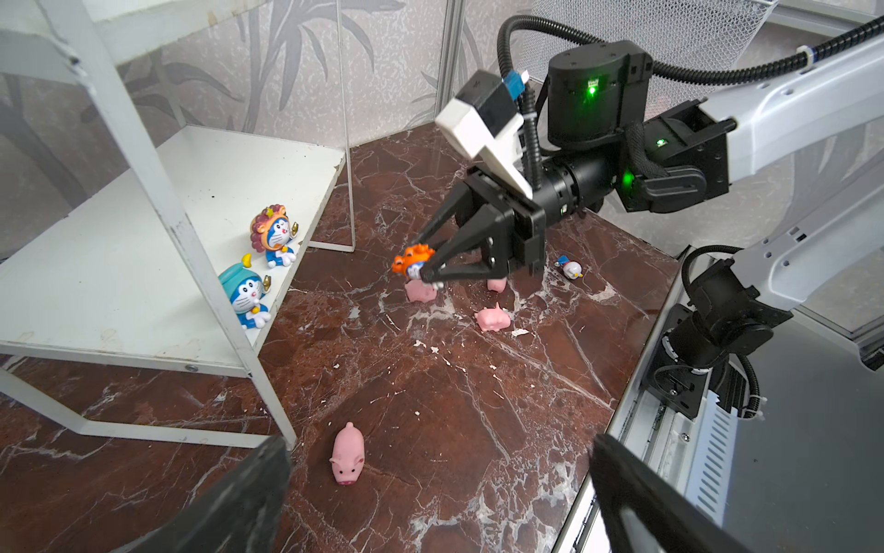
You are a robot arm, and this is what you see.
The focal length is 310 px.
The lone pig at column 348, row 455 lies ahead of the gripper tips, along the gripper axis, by 5.5 inches.
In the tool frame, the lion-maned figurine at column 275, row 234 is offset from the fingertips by 5.0 inches to the left, 0.2 inches up and 6.7 inches forward.
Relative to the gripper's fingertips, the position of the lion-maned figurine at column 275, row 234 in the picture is higher.
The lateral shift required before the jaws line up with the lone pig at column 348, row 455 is 3.5 inches to the left.
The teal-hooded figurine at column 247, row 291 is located 6.7 inches from the end effector's fingertips.
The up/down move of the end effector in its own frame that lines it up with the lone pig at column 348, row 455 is 7.8 inches down.
